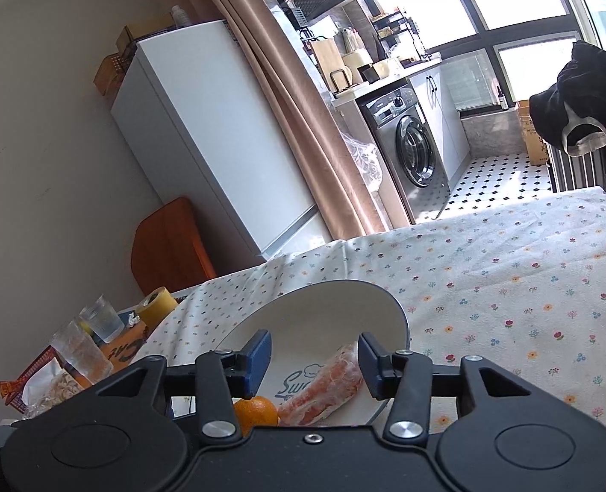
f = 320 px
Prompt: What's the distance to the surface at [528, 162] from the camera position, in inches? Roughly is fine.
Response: 73 inches or so.

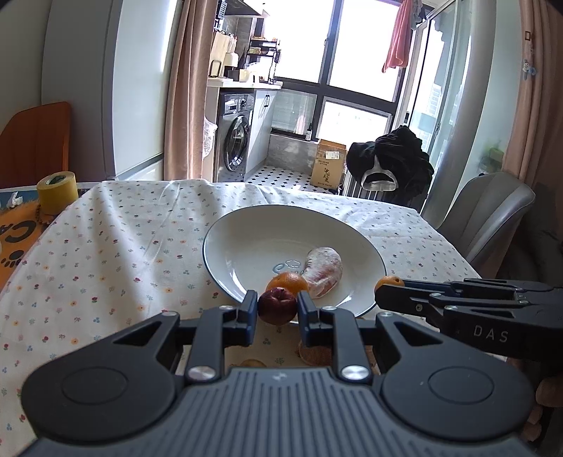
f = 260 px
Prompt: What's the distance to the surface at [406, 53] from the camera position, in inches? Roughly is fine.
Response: 57 inches or so.

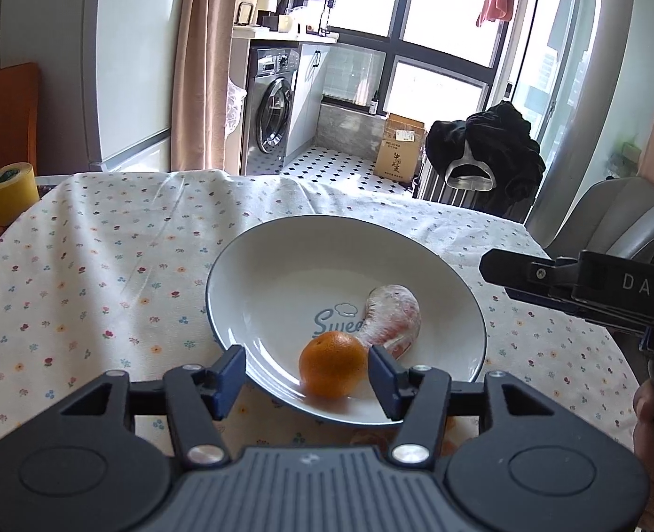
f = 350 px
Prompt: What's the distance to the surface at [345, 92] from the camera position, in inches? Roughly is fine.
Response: 102 inches or so.

